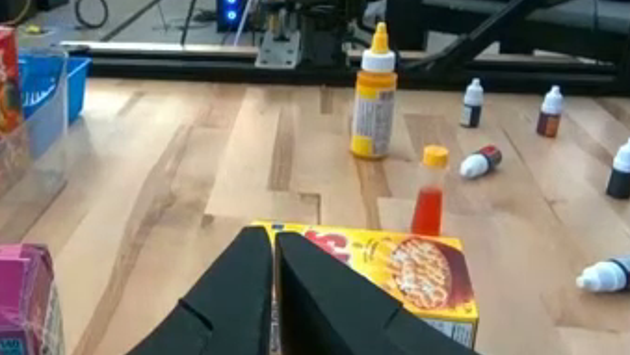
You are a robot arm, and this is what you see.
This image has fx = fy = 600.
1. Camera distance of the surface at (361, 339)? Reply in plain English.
In camera coordinates, the surface at (361, 339) has a depth of 6.9cm.
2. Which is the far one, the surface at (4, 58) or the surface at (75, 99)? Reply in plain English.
Checking the surface at (4, 58) against the surface at (75, 99), the farther from the camera turns out to be the surface at (75, 99).
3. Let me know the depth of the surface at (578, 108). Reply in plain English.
The distance from the camera to the surface at (578, 108) is 69.8cm.
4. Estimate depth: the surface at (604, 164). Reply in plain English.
The surface at (604, 164) is at a depth of 59.5cm.
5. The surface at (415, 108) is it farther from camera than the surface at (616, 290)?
Yes.
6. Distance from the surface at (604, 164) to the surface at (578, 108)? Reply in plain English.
In the real scene, the surface at (578, 108) and the surface at (604, 164) are separated by 12.2cm, point to point.
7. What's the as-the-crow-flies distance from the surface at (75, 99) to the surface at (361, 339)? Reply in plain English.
Going straight from the surface at (75, 99) to the surface at (361, 339) covers 62.7cm.
